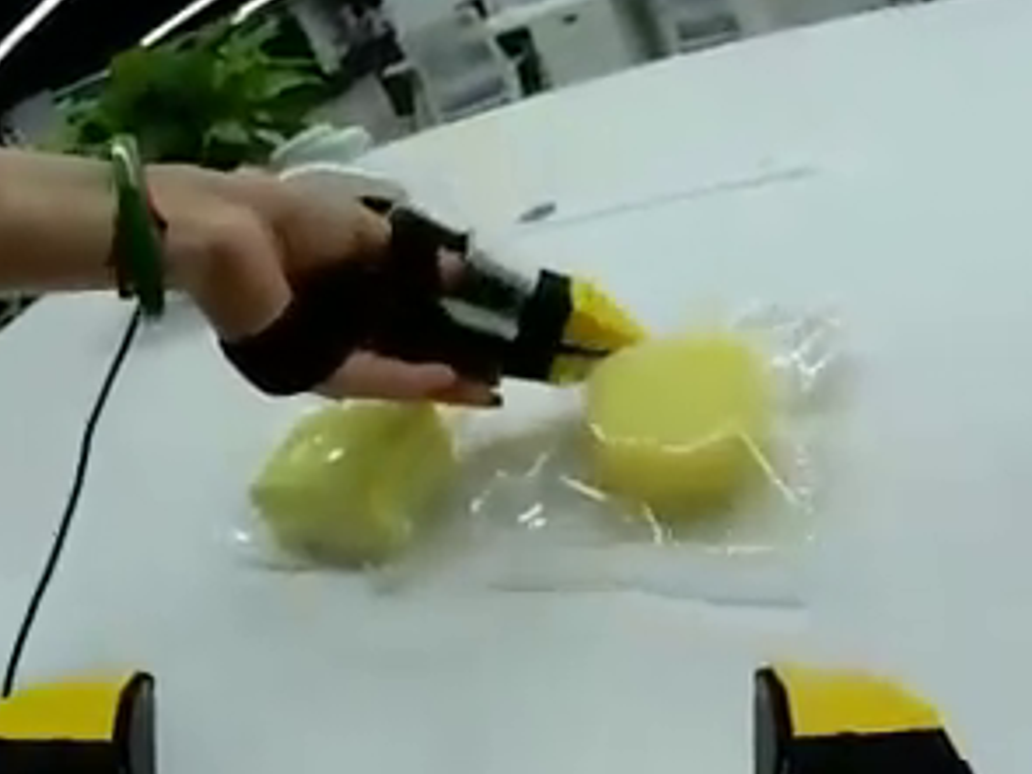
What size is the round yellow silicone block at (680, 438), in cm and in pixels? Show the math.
True size ≈ 7.6 cm
Endpoints: (680, 337), (680, 520)
Size in the image = 520 - 337 = 183 px
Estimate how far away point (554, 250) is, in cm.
57.4
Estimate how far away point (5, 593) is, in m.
0.464
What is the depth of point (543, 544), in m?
0.304
